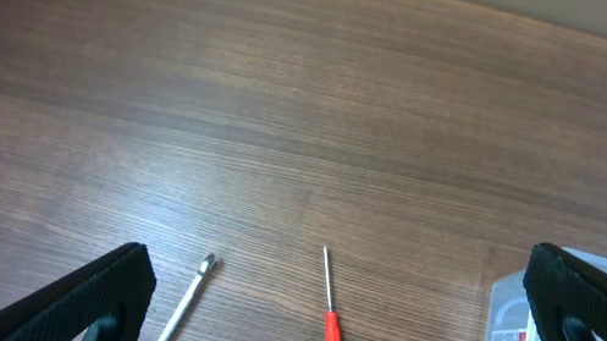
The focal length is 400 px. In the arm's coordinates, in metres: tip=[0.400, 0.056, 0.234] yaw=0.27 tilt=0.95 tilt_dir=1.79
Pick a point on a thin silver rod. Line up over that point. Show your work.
Thin silver rod: at (324, 247)
Going straight down, the gripper lands at: (316, 310)
Offset right in the picture ≈ 0.004 m
Offset up in the picture ≈ 0.049 m
Picture right, in the arm's axes = (cos(yaw), sin(yaw)) = (cos(0.27), sin(0.27)) = (0.964, 0.267)
Picture up, in the arm's axes = (-sin(yaw), cos(yaw)) = (-0.267, 0.964)
Move = offset right * picture right + offset up * picture up = 0.004 * (0.964, 0.267) + 0.049 * (-0.267, 0.964) = (-0.009, 0.048) m
New position = tip + move = (0.400, 0.056) + (-0.009, 0.048) = (0.391, 0.104) m
Length of the move = sqrt((-0.009)^2 + 0.048^2) = 0.049 m
Lined up to begin with (within 0.02 m)? 0.049 >= 0.02, so no
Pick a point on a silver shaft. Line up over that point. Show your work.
Silver shaft: at (210, 262)
Going straight down, the gripper lands at: (316, 310)
Offset right in the picture ≈ -0.087 m
Offset up in the picture ≈ 0.033 m
Picture right, in the arm's axes = (cos(yaw), sin(yaw)) = (cos(0.27), sin(0.27)) = (0.964, 0.267)
Picture up, in the arm's axes = (-sin(yaw), cos(yaw)) = (-0.267, 0.964)
Move = offset right * picture right + offset up * picture up = -0.087 * (0.964, 0.267) + 0.033 * (-0.267, 0.964) = (-0.093, 0.009) m
New position = tip + move = (0.400, 0.056) + (-0.093, 0.009) = (0.307, 0.065) m
Length of the move = sqrt((-0.093)^2 + 0.009^2) = 0.093 m
Lined up to begin with (within 0.02 m)? 0.093 >= 0.02, so no
